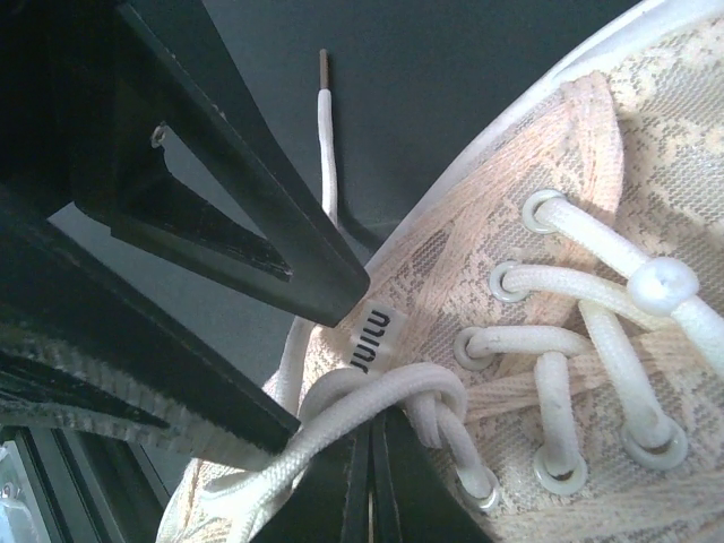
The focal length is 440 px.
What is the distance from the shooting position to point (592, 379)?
7.6 cm

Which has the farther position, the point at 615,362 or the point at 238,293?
the point at 238,293

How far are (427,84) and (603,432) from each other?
0.128 meters

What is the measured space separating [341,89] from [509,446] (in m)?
0.149

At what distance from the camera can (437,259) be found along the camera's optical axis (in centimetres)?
9.7

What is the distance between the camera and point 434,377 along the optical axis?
8.5cm

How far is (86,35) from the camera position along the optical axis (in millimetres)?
73

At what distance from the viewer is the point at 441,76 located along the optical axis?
0.155 meters

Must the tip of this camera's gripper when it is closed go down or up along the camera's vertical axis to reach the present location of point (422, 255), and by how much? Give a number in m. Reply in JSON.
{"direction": "up", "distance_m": 0.037}

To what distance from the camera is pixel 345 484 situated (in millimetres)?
63

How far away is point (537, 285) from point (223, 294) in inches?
6.03

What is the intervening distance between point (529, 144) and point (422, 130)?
7.2 centimetres

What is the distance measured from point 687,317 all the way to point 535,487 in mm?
38

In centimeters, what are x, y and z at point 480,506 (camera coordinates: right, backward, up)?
(2.2, -8.0, -4.3)

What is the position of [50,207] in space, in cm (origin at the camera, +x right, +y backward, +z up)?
(-7.4, -10.6, 1.6)

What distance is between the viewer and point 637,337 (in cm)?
7.5

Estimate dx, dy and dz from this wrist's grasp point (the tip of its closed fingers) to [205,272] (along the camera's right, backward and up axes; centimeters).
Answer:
(-3.8, -0.6, 3.3)

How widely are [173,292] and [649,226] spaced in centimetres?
20.3

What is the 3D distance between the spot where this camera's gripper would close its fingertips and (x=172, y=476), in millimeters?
157

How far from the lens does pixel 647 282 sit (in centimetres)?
7.1

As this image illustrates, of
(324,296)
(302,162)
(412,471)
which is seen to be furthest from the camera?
(302,162)

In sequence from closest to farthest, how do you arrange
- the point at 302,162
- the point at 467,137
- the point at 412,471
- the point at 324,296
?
the point at 412,471 < the point at 324,296 < the point at 467,137 < the point at 302,162

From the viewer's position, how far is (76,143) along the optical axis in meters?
0.092

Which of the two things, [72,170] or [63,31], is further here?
[72,170]

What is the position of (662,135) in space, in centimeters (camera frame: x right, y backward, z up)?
(6.1, -8.7, 2.8)

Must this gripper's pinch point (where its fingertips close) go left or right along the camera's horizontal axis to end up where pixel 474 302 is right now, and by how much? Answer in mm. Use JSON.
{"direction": "right", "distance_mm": 22}

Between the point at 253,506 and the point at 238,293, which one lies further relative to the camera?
the point at 238,293
